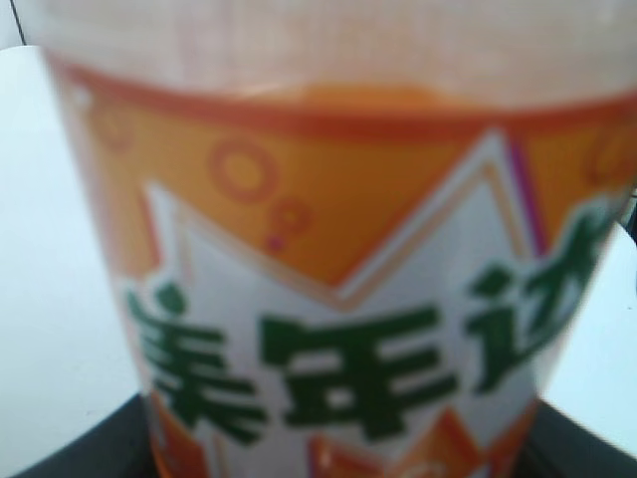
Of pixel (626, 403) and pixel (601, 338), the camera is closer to pixel (626, 403).
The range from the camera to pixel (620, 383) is 185 millimeters.
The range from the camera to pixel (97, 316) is 194 millimeters.
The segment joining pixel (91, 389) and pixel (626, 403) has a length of 189 millimeters.
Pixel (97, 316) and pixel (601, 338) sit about 206 millimeters from each other.
